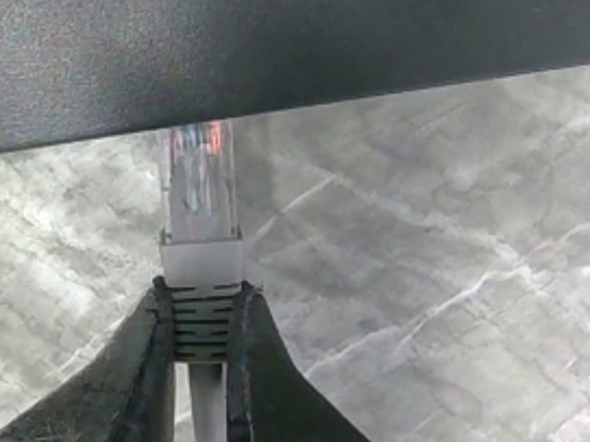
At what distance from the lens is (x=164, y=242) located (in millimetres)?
138

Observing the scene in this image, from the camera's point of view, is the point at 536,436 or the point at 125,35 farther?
the point at 536,436

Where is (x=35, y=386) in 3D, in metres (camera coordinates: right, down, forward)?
(-0.050, 0.032, 0.162)

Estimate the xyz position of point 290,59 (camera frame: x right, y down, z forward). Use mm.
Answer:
(-1, -22, 115)

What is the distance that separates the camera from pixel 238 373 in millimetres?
103

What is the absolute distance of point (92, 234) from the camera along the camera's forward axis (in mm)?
151

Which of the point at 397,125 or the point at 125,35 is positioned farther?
the point at 397,125

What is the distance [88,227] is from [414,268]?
5.8 centimetres

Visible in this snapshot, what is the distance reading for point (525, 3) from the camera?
4.44 inches

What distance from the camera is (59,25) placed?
0.367ft

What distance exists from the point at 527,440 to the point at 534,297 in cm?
3.1

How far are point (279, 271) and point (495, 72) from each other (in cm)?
5.6

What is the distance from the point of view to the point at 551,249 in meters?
0.154

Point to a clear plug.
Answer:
(201, 188)

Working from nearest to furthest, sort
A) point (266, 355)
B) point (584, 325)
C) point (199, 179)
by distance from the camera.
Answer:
point (266, 355)
point (199, 179)
point (584, 325)

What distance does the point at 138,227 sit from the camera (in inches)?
5.92

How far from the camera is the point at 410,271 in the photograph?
0.155m

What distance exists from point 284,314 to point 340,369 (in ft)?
0.051
